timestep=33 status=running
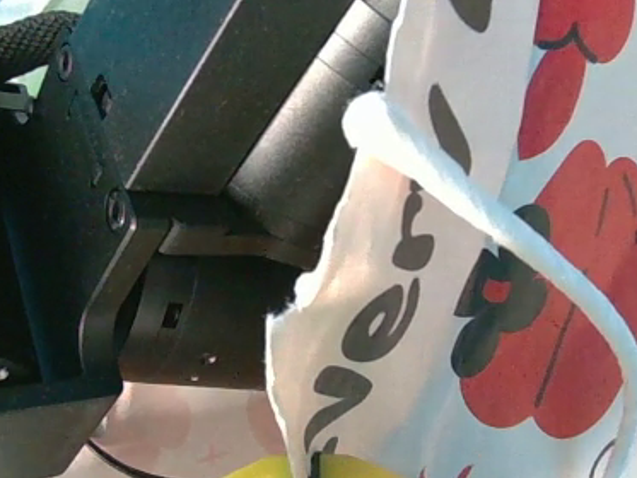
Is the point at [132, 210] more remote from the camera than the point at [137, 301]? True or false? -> False.
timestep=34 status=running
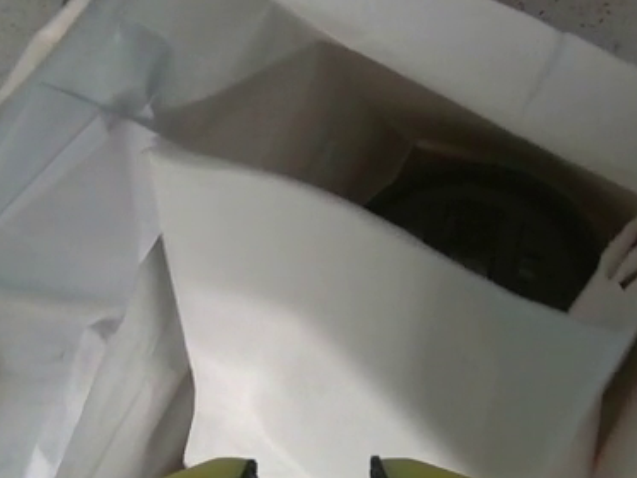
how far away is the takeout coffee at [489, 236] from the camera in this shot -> 211 millimeters.
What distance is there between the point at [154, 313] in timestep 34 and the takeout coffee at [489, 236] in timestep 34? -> 108 millimeters.
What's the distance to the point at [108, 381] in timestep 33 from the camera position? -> 118 millimeters.
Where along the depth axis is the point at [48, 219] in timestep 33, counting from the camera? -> 122 millimeters.
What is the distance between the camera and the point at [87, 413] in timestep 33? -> 118 millimeters.
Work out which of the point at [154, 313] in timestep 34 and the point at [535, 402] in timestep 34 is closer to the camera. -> The point at [535, 402] in timestep 34.
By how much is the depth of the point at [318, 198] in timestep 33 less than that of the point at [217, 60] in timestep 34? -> 21 millimeters.
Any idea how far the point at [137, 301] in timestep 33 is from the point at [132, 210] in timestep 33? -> 28 millimeters.
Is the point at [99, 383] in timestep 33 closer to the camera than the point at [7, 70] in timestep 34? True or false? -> True.
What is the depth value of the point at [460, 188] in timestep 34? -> 212 millimeters.
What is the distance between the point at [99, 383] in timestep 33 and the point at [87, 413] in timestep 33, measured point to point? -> 7 millimeters.
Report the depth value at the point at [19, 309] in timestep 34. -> 125 millimeters.
